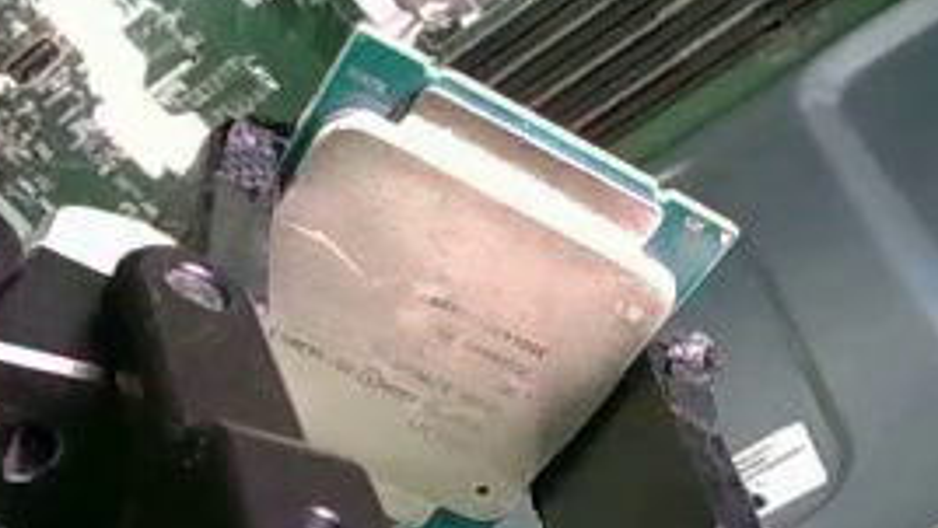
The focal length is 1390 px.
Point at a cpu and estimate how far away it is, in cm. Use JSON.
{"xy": [477, 319], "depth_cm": 14.8}
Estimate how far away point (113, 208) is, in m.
0.324
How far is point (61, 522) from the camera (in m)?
0.111
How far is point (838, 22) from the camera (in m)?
0.295
